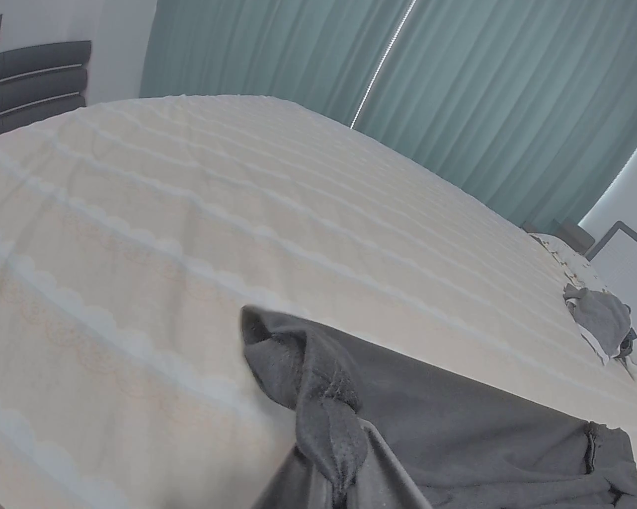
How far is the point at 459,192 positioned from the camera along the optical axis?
105.2 cm

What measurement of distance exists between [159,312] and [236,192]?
0.180 meters

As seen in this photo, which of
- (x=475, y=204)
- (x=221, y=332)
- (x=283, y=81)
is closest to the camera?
(x=221, y=332)

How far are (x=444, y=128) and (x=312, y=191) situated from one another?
1412 millimetres

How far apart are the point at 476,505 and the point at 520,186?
1.862 m

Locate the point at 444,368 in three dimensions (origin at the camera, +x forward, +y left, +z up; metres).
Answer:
(0.193, -0.110, -0.097)

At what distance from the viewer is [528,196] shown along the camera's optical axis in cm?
138.8

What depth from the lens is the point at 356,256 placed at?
279 mm

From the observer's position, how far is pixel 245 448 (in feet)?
0.343

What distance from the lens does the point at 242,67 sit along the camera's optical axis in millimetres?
1458

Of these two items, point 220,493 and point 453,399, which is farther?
point 453,399

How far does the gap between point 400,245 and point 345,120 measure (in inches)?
55.45

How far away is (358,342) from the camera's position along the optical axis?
179 millimetres

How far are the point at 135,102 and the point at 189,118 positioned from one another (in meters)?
0.130

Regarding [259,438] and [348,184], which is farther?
[348,184]

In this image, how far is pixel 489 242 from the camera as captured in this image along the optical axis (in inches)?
23.96

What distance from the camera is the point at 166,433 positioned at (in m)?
0.096

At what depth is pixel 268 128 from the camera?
59.0 cm

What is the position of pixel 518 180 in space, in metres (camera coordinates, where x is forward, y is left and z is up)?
(1.364, -1.268, 0.520)

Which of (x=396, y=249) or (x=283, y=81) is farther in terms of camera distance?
(x=283, y=81)

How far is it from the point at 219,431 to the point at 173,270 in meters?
0.115

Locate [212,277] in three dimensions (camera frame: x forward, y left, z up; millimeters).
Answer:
(184, 78, -16)

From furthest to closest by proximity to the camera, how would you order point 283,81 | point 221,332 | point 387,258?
point 283,81
point 387,258
point 221,332
